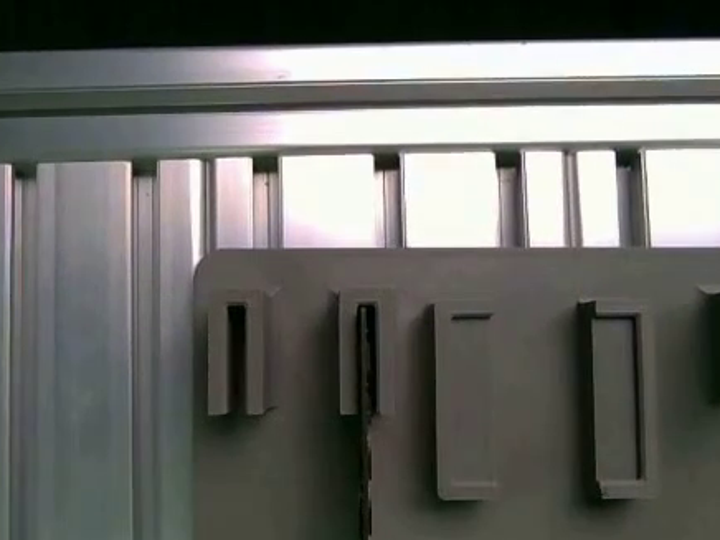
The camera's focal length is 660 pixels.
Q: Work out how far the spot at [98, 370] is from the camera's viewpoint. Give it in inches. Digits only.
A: 7.9
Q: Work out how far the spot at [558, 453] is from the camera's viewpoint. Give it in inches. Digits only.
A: 8.0
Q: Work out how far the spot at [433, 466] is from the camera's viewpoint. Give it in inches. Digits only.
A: 7.6
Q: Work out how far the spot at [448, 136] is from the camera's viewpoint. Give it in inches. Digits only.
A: 8.6
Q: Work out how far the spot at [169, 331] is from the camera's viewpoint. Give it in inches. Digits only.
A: 8.0
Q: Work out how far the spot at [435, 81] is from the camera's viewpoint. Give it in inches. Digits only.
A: 8.6
